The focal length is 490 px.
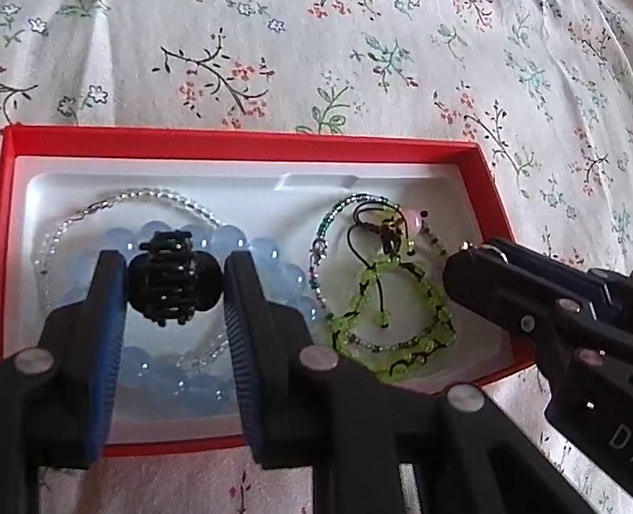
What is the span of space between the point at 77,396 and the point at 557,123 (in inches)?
13.40

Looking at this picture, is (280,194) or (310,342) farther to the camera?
(280,194)

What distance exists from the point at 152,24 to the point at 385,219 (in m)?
0.141

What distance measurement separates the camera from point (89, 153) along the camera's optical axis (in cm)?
13.5

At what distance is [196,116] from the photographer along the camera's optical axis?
0.204 meters

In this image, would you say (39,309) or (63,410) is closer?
(63,410)

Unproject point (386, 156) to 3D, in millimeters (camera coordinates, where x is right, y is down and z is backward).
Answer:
(27, -36, -183)

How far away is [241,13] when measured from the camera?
230 mm

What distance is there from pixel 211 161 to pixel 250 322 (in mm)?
81

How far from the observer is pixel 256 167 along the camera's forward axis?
0.535 feet

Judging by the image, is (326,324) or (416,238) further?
(416,238)

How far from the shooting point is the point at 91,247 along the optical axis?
0.437ft

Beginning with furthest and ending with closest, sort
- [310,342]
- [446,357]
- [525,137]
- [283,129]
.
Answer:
[525,137], [283,129], [446,357], [310,342]

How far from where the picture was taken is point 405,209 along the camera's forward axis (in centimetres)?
18.8

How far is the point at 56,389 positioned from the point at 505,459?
7.1 centimetres

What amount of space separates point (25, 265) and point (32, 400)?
0.234ft

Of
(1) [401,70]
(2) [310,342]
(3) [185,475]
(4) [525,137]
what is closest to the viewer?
(2) [310,342]

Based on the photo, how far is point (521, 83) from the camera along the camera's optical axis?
30.7 centimetres

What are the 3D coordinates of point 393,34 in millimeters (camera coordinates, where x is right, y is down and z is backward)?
(51, -127, -270)

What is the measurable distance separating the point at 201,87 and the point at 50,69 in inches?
2.72

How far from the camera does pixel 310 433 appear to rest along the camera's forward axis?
0.075 meters

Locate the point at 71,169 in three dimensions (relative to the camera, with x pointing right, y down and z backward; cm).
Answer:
(-7.4, -2.5, -13.5)

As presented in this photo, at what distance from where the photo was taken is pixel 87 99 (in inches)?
7.11
